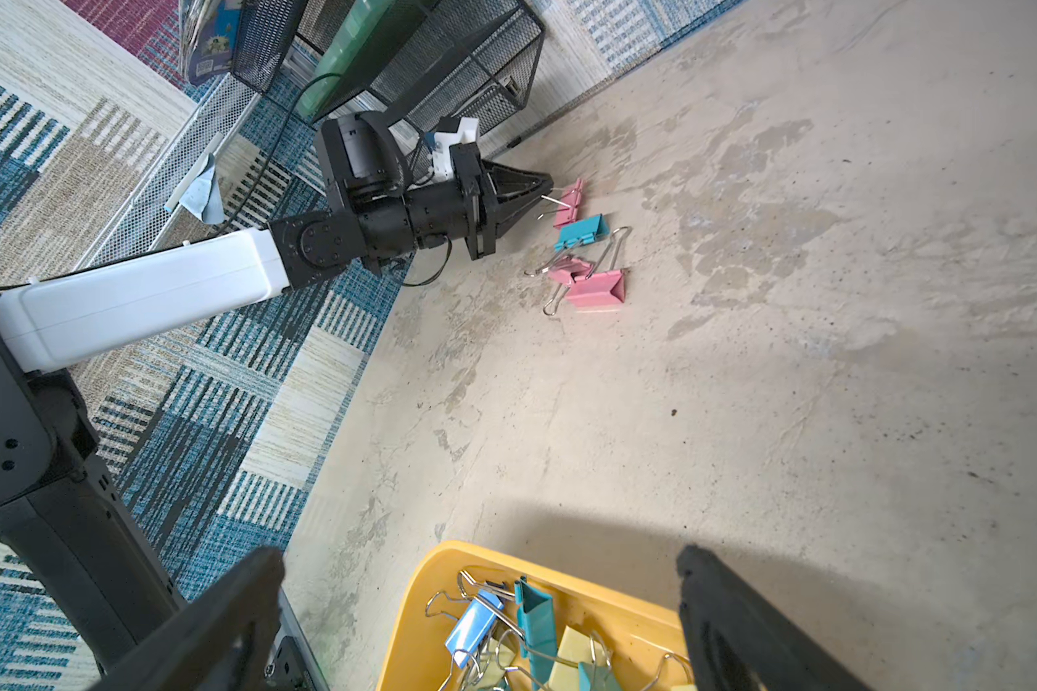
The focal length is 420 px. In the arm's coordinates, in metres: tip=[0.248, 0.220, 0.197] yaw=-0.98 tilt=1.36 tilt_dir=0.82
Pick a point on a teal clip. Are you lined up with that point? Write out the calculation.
Teal clip: pixel (537, 608)
Going straight down, the gripper lands at: (783, 685)
Offset right in the picture ~ -0.102 m
Offset up in the picture ~ 0.038 m
Picture right, in the arm's axes = (cos(yaw), sin(yaw)) = (cos(-0.98), sin(-0.98)) = (0.557, -0.830)
Picture up, in the arm's axes = (-sin(yaw), cos(yaw)) = (0.830, 0.557)
Move = offset right * picture right + offset up * picture up = -0.102 * (0.557, -0.830) + 0.038 * (0.830, 0.557) = (-0.025, 0.106) m
New position = tip + move = (0.248, 0.220) + (-0.025, 0.106) = (0.223, 0.326) m
Distance to move = sqrt((-0.025)**2 + 0.106**2) = 0.109 m
Lined up (within 0.02 m)? 0.109 >= 0.02, so no
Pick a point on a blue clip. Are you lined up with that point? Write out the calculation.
Blue clip: pixel (475, 624)
Going straight down, the gripper lands at: (783, 685)
Offset right in the picture ~ -0.169 m
Offset up in the picture ~ 0.043 m
Picture right, in the arm's axes = (cos(yaw), sin(yaw)) = (cos(-0.98), sin(-0.98)) = (0.557, -0.830)
Picture up, in the arm's axes = (-sin(yaw), cos(yaw)) = (0.830, 0.557)
Move = offset right * picture right + offset up * picture up = -0.169 * (0.557, -0.830) + 0.043 * (0.830, 0.557) = (-0.058, 0.164) m
New position = tip + move = (0.248, 0.220) + (-0.058, 0.164) = (0.190, 0.384) m
Distance to move = sqrt((-0.058)**2 + 0.164**2) = 0.174 m
Lined up (within 0.02 m)? 0.174 >= 0.02, so no
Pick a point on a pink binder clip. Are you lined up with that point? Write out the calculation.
Pink binder clip: pixel (598, 290)
Going straight down, the gripper lands at: (783, 685)
Offset right in the picture ~ -0.019 m
Offset up in the picture ~ 0.254 m
Picture right, in the arm's axes = (cos(yaw), sin(yaw)) = (cos(-0.98), sin(-0.98)) = (0.557, -0.830)
Picture up, in the arm's axes = (-sin(yaw), cos(yaw)) = (0.830, 0.557)
Move = offset right * picture right + offset up * picture up = -0.019 * (0.557, -0.830) + 0.254 * (0.830, 0.557) = (0.200, 0.157) m
New position = tip + move = (0.248, 0.220) + (0.200, 0.157) = (0.448, 0.377) m
Distance to move = sqrt(0.200**2 + 0.157**2) = 0.254 m
Lined up (within 0.02 m)? 0.254 >= 0.02, so no
